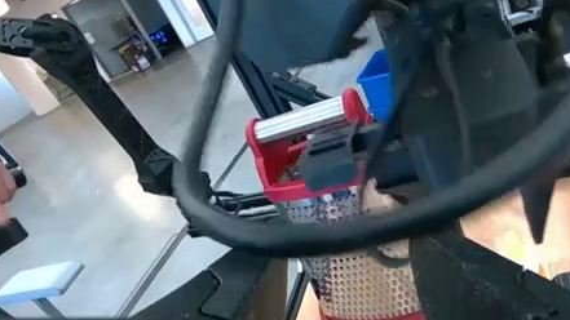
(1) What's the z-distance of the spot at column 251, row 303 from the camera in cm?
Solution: The distance from the camera to the spot at column 251, row 303 comes out to 6.5cm.
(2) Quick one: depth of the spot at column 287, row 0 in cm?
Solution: The spot at column 287, row 0 lies at roughly 13.1cm from the camera.
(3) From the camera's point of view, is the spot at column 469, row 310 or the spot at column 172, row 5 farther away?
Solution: Between the spot at column 172, row 5 and the spot at column 469, row 310, the one lying at greater depth is the spot at column 172, row 5.
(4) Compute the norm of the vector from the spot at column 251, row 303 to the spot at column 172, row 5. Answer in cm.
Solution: From the spot at column 251, row 303 to the spot at column 172, row 5 it is 561.5cm.
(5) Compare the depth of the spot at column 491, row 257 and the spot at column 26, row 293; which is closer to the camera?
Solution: Comparing the spot at column 491, row 257 and the spot at column 26, row 293, the smaller distance from the camera belongs to the spot at column 491, row 257.
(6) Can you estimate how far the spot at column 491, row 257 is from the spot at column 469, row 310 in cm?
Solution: The spot at column 469, row 310 and the spot at column 491, row 257 are 1.2cm apart.
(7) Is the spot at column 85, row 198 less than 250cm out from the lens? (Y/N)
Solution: N
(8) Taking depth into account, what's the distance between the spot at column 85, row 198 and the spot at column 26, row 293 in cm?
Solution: The 3D distance between the spot at column 85, row 198 and the spot at column 26, row 293 comes to 308.7cm.
